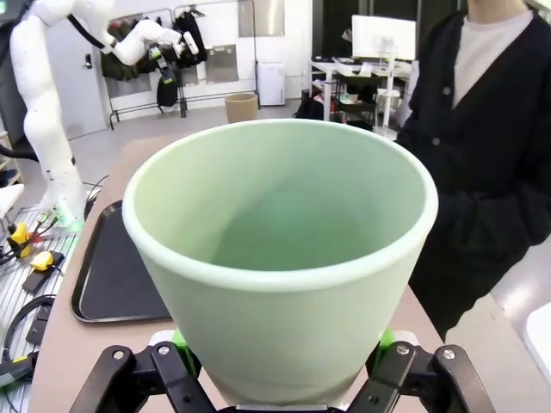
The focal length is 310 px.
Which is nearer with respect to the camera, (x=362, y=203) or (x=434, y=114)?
(x=362, y=203)

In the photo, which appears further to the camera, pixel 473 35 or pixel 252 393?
pixel 473 35

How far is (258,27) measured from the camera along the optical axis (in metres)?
3.509

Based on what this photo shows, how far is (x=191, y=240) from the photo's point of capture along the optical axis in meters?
0.114

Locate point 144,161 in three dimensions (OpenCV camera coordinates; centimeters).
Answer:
(-38.9, -16.7, 84.9)

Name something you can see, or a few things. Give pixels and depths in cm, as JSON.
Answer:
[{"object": "tray", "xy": [120, 275], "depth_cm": 48.9}]

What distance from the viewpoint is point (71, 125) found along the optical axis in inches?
137.93

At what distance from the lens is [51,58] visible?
9.438 feet

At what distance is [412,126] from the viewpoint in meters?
0.682

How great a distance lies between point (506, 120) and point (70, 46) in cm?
437.0

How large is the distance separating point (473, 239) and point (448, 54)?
1.232 feet

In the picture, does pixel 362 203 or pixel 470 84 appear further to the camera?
pixel 470 84

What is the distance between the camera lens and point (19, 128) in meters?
3.635

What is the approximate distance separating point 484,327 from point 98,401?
1757 millimetres

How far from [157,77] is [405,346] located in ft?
14.189

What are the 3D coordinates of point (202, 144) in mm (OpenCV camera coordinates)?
(-26, -26, 105)

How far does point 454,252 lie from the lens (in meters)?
0.535

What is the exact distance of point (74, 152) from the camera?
3.147 m
